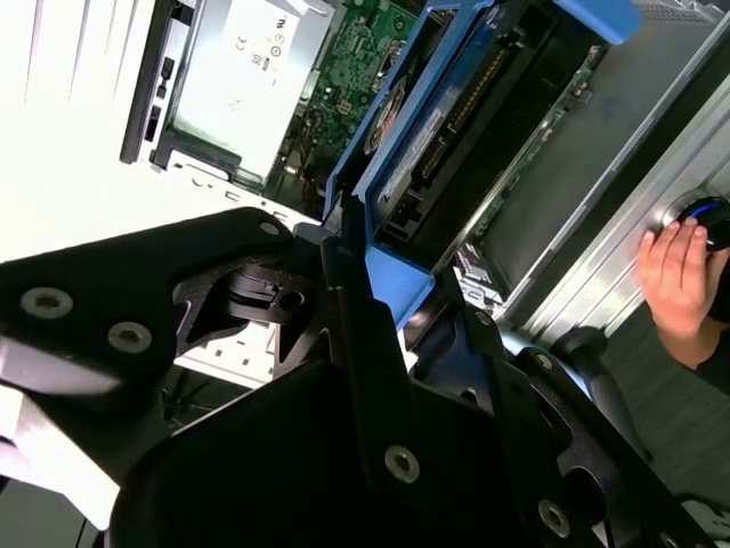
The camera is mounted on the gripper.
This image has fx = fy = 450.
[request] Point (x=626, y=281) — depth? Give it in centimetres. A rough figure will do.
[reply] 60 centimetres
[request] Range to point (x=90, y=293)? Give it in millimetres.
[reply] 69 millimetres
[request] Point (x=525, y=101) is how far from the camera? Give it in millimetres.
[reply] 118 millimetres
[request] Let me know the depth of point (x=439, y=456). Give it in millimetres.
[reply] 77 millimetres
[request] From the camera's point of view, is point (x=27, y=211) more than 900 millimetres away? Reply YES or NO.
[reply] NO
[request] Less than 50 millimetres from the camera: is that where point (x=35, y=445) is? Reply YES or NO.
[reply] NO
